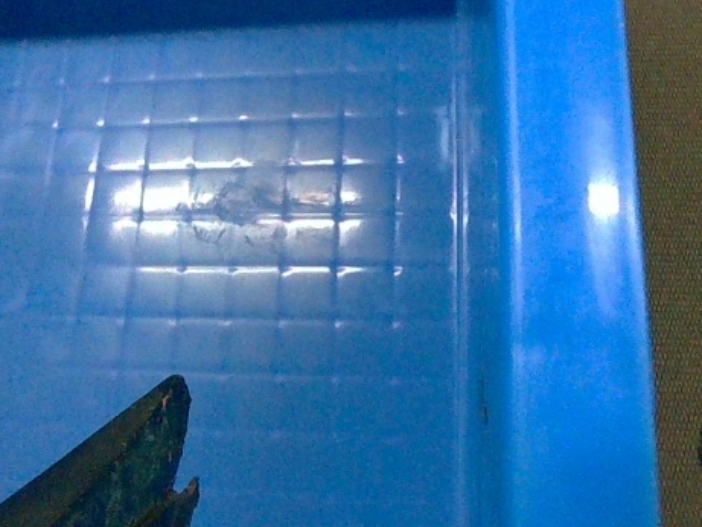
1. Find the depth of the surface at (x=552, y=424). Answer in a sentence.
The z-distance from the camera to the surface at (x=552, y=424) is 7.3 cm.
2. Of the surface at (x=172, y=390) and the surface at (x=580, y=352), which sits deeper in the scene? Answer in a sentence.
In terms of distance to the camera, between the surface at (x=172, y=390) and the surface at (x=580, y=352) the larger belongs to the surface at (x=172, y=390).
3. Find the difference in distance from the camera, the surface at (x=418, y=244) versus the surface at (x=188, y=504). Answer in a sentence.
The camera's distance to the surface at (x=418, y=244) is greater than its distance to the surface at (x=188, y=504) by 12.9 cm.
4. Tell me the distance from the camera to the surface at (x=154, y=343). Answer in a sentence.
The surface at (x=154, y=343) appears at a camera distance of 23.8 cm.
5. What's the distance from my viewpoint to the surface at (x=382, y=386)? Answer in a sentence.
Measured from the camera, the surface at (x=382, y=386) is 21.9 cm away.
